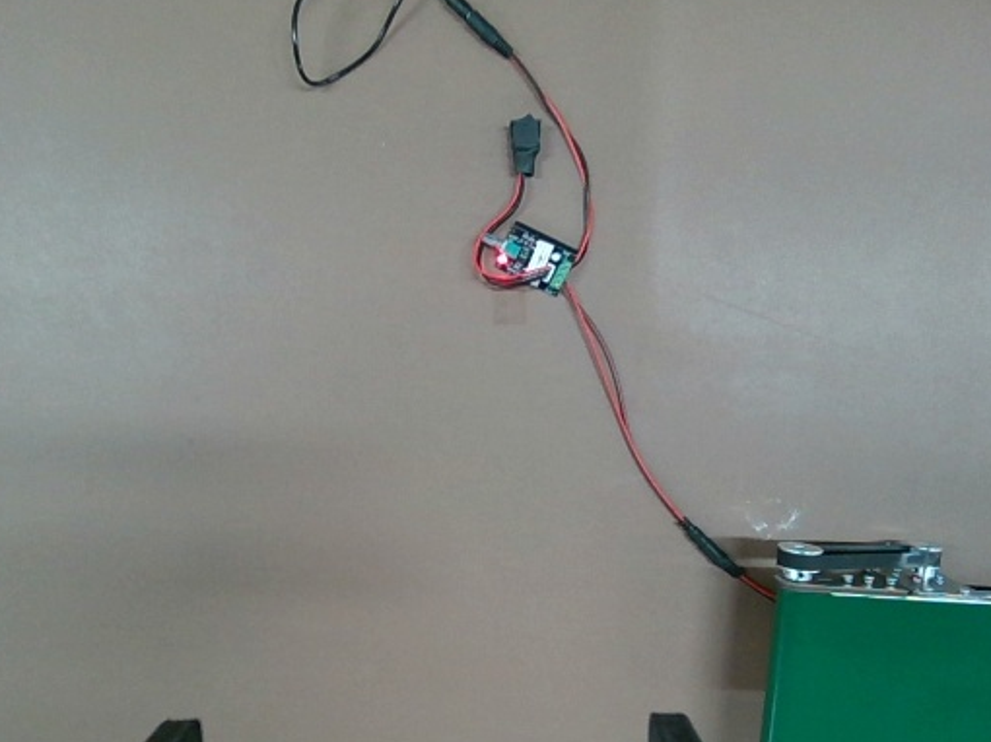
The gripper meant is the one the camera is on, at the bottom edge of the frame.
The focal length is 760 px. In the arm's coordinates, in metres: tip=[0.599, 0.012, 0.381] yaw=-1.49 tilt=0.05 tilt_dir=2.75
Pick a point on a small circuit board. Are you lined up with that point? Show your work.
Small circuit board: at (531, 251)
Where the gripper would land: (476, 464)
Offset right in the image ~ 0.041 m
Offset up in the image ~ 0.149 m
Image right, in the arm's axes = (cos(yaw), sin(yaw)) = (cos(-1.49), sin(-1.49)) = (0.081, -0.997)
Image up, in the arm's axes = (-sin(yaw), cos(yaw)) = (0.997, 0.081)
Move = offset right * image right + offset up * image up = 0.041 * (0.081, -0.997) + 0.149 * (0.997, 0.081) = (0.152, -0.029) m
Goal = tip + move = (0.599, 0.012) + (0.152, -0.029) = (0.751, -0.017) m
Distance to move = sqrt(0.152**2 + (-0.029)**2) = 0.155 m
Lined up (within 0.02 m)? 0.155 >= 0.02, so no
